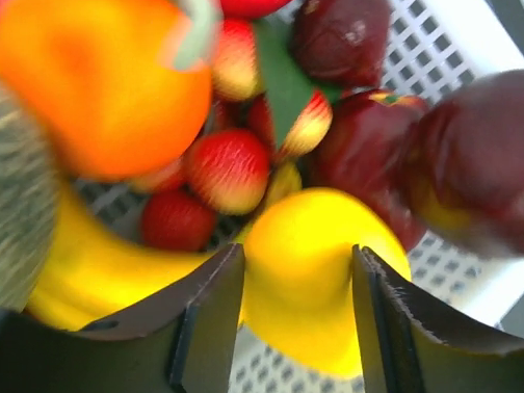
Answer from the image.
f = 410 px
- For the banana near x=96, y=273 to come late in a sideways sweep across the picture, which side should the sweep start on, right or left?
- Right.
- To crop this photo so the banana stays in but the yellow lemon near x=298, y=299 is cut off, which side should I trim from, left or right?
- Right.
